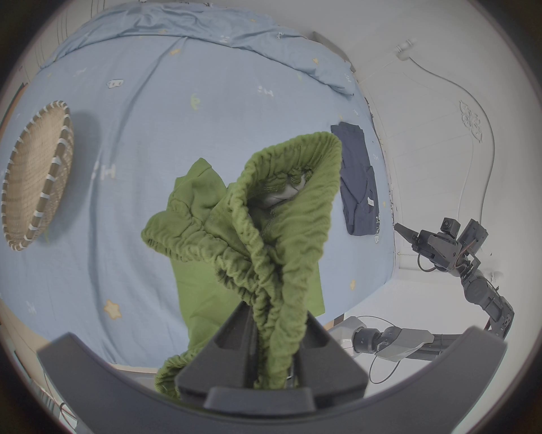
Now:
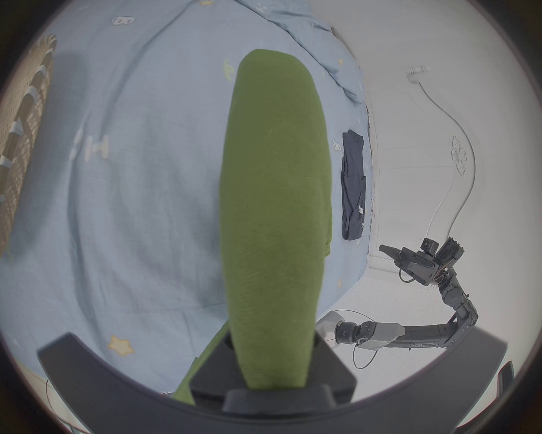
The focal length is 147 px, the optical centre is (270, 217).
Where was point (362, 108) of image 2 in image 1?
[359, 100]
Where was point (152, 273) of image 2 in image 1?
[141, 252]
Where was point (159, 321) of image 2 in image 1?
[144, 293]
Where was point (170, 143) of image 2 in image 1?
[154, 163]
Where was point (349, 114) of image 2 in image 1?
[342, 108]
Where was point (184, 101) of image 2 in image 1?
[162, 133]
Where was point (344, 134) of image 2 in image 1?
[333, 126]
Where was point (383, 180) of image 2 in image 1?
[398, 169]
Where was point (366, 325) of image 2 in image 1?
[389, 332]
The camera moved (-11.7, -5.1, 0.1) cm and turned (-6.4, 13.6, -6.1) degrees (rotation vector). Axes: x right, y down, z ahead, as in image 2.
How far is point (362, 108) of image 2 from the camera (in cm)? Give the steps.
In image 1: (359, 100)
Lens distortion: too large to triangulate
Estimated depth ~ 68.1 cm
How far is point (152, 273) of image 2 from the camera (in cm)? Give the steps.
In image 1: (141, 252)
Lens distortion: too large to triangulate
Estimated depth ~ 13.6 cm
